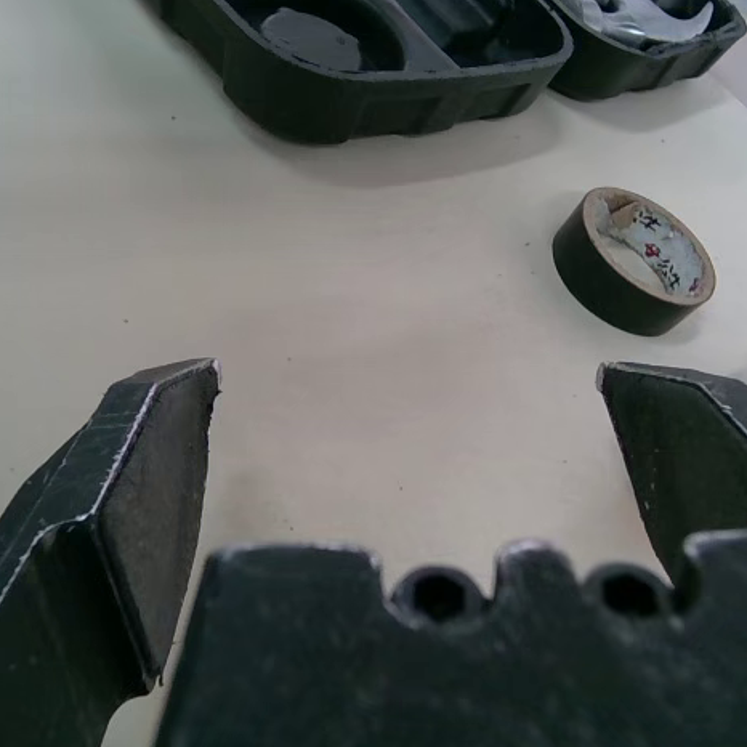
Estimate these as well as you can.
<question>Test: the tape roll at column 630, row 262 width greater than 0.03 m?
Options: No | Yes</question>
<answer>Yes</answer>
